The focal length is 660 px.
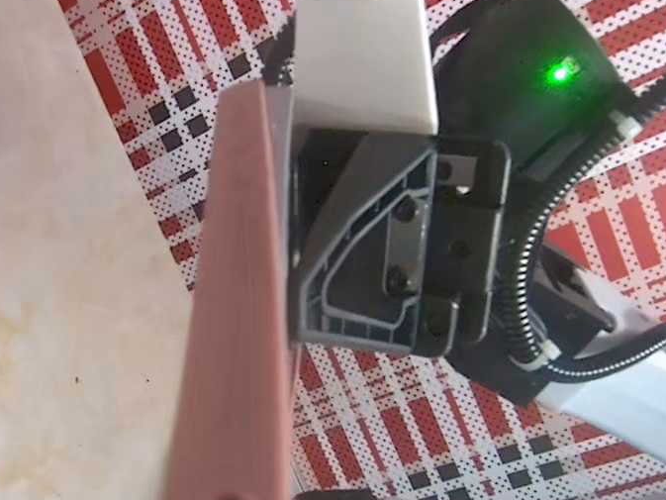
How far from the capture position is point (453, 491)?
777 mm

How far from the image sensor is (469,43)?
0.957 feet

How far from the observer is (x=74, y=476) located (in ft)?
1.342

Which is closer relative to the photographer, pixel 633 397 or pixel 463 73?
pixel 463 73

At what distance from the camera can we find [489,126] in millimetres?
287

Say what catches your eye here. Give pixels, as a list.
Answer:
- dusty-pink phone case [226, 421]

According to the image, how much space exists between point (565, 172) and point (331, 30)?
13.0 centimetres

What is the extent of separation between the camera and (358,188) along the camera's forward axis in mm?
212

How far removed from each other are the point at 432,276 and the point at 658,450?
0.220 metres

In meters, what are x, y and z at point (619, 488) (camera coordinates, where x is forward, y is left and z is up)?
(0.756, -0.295, -0.238)

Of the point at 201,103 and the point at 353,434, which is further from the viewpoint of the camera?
the point at 353,434

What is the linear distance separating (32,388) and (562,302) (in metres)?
0.310

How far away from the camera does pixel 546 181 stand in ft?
0.976

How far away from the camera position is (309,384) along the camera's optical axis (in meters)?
0.767

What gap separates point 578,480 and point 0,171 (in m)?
0.648

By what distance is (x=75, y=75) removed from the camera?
0.612 meters

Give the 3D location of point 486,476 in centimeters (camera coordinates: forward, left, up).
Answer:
(76.9, -16.3, -23.7)

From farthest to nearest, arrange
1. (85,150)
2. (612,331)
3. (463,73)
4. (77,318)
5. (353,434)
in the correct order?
(353,434)
(85,150)
(77,318)
(612,331)
(463,73)
